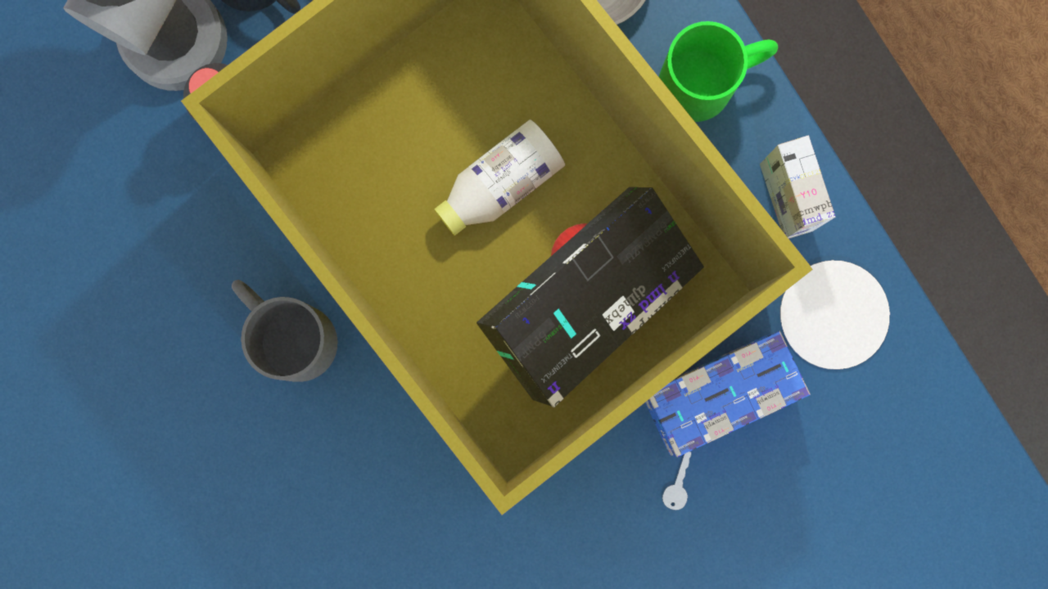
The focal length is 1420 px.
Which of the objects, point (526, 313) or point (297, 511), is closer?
point (526, 313)

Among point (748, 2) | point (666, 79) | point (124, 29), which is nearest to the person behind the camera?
point (124, 29)

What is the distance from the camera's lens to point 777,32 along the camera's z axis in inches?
80.60

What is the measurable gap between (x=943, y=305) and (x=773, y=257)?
98.3cm

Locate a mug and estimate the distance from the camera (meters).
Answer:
(286, 337), 1.289 meters

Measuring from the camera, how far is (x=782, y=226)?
4.236 ft

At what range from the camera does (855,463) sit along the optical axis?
128.4cm

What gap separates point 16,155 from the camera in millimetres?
1307

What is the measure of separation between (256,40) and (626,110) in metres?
0.357

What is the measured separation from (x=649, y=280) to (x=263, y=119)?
0.363 m

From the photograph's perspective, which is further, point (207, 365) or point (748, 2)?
point (748, 2)

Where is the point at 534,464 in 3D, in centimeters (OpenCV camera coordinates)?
(0.9, 14.5, 121.4)

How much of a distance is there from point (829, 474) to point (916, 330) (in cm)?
15.4

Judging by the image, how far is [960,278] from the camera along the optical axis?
6.621 feet

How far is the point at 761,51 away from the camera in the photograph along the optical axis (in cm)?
123.5

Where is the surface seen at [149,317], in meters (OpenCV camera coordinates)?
(-0.342, 0.021, 1.295)

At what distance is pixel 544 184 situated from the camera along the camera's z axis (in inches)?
51.25

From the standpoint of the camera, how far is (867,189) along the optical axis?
202.9 centimetres

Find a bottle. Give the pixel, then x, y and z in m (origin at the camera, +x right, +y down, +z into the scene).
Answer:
(500, 178), at (-0.021, -0.102, 1.250)
